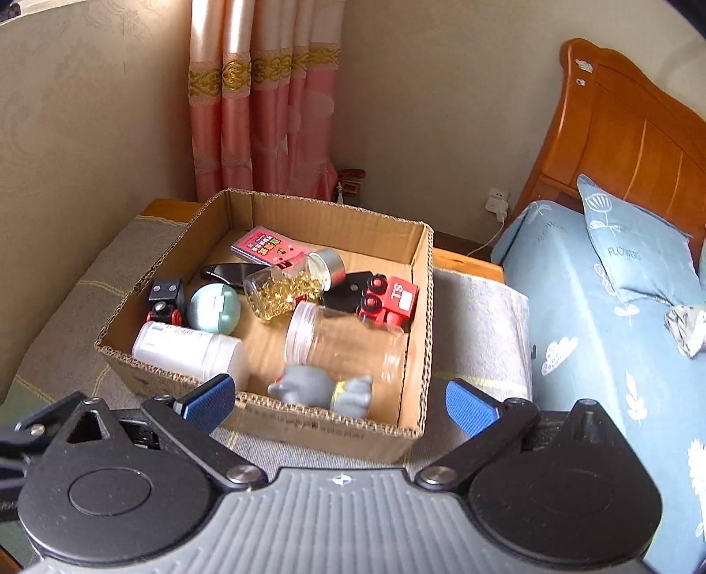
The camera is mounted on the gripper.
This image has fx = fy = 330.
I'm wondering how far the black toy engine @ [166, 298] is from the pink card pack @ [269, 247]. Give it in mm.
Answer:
150
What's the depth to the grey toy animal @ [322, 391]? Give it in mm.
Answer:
229
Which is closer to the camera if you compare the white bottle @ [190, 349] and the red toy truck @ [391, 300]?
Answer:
white bottle
